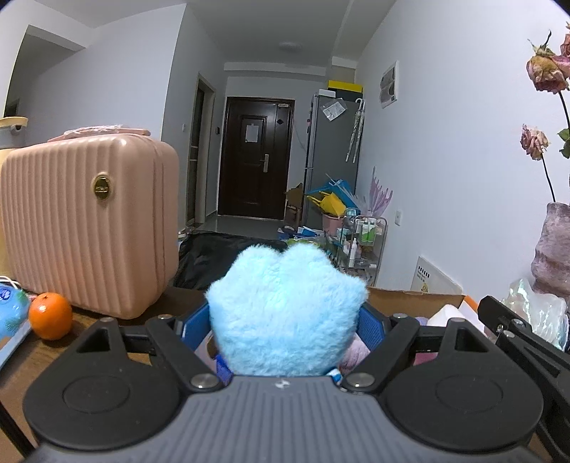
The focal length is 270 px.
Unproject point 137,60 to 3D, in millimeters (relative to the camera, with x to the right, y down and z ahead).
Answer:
(-1496, -1821, 1973)

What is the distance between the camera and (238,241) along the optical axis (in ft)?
3.707

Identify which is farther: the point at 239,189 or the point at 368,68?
the point at 239,189

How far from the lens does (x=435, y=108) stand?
1138 mm

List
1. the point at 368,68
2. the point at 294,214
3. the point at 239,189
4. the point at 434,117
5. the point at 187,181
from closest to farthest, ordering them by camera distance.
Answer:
the point at 434,117, the point at 368,68, the point at 187,181, the point at 294,214, the point at 239,189

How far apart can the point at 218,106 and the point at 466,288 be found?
13.670 ft

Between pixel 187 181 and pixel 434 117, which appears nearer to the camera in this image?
pixel 434 117

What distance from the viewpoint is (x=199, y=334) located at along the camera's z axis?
0.114 m

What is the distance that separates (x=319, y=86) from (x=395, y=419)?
4.746 m

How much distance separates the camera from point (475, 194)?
852 millimetres

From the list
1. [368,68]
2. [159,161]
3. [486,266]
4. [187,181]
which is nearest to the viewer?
[159,161]

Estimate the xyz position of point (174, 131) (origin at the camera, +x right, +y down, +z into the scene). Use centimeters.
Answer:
(-115.2, -112.6, 249.7)

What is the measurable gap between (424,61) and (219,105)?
3483 mm

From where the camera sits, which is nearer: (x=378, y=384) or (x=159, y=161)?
(x=378, y=384)

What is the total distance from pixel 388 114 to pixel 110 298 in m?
2.151

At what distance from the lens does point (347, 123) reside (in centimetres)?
260.2

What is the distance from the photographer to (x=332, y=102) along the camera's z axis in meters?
2.541

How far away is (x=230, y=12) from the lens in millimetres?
2124

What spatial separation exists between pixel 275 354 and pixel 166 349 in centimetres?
5.5

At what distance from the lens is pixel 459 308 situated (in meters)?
0.312

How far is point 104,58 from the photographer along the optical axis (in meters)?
1.929

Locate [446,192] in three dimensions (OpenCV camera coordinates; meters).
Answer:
(0.767, -0.213, 1.074)

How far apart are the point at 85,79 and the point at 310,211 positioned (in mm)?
3063
